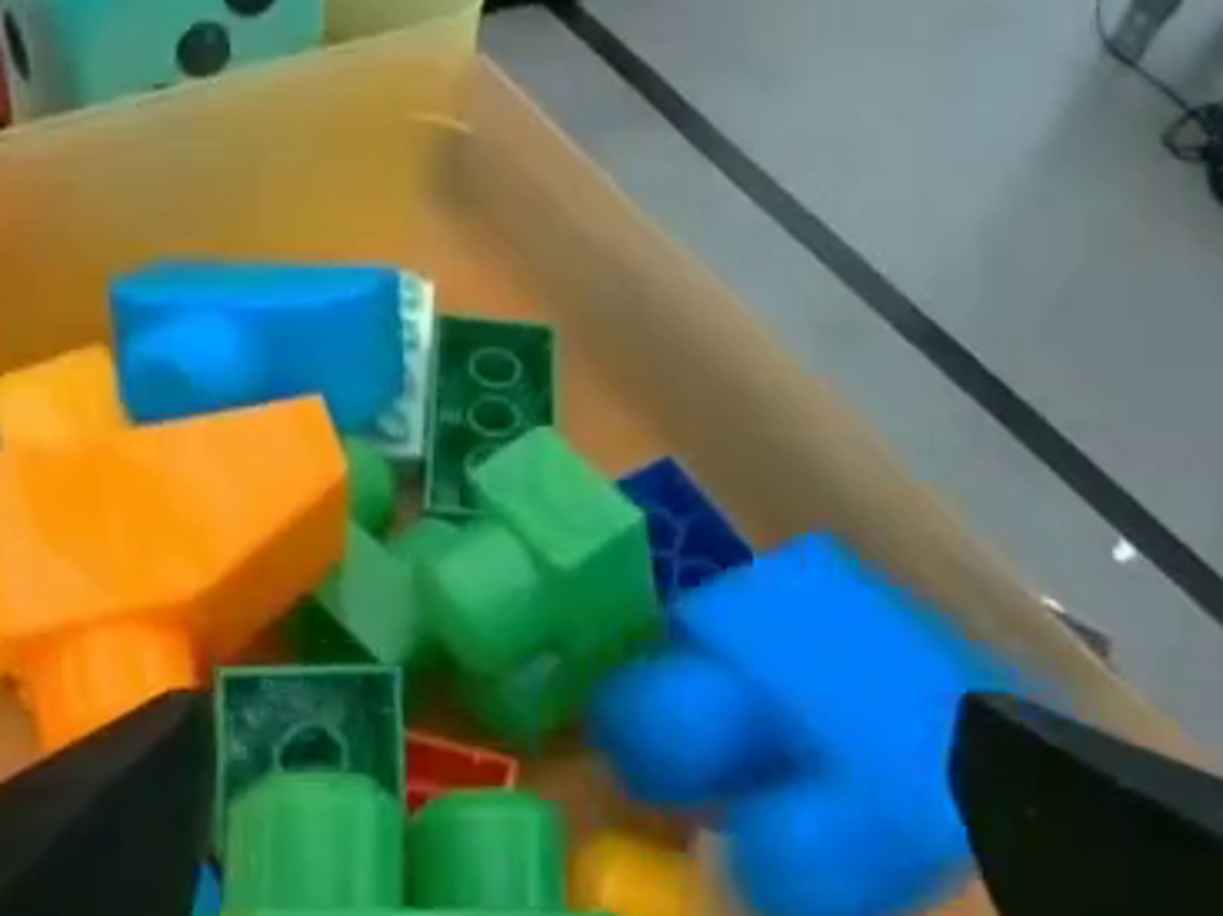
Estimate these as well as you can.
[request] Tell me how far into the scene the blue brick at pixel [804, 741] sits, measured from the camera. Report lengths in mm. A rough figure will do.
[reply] 187
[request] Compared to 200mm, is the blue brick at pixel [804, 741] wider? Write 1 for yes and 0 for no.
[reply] 0
